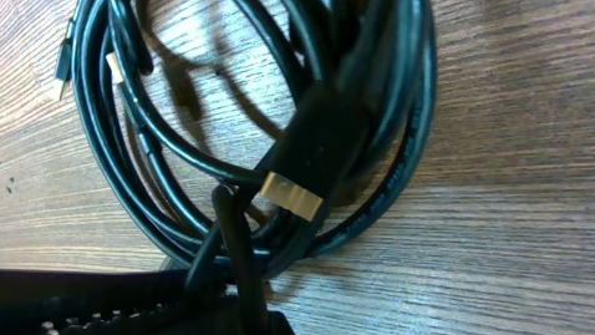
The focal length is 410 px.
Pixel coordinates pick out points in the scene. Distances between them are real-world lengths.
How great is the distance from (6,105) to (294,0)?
239 mm

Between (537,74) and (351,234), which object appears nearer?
(537,74)

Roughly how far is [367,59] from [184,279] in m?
0.08

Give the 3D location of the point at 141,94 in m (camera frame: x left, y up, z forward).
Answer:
(0.059, 0.028, 0.147)

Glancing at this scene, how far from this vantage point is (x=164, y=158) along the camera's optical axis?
165 mm

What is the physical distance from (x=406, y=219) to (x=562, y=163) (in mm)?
41

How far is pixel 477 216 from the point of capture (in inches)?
4.43

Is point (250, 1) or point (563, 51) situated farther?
point (250, 1)

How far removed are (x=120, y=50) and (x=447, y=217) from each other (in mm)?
124

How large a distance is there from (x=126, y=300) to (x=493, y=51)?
0.393ft

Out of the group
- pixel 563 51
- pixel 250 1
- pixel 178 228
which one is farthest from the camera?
pixel 178 228

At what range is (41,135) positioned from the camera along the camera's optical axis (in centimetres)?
23.5

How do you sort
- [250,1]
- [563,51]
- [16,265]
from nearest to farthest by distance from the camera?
1. [563,51]
2. [250,1]
3. [16,265]

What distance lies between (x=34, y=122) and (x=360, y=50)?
223mm

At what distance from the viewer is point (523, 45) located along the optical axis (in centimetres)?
9.9

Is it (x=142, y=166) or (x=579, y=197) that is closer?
(x=579, y=197)

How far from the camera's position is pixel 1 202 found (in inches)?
11.69

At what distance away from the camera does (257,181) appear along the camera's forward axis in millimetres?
122

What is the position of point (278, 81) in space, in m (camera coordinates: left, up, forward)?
(0.007, 0.029, 0.136)

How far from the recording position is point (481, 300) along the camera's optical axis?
117 millimetres

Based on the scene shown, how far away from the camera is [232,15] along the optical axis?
14.0 centimetres

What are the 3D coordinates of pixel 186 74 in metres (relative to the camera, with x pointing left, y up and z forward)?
(0.044, 0.037, 0.158)

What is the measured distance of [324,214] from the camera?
112 mm
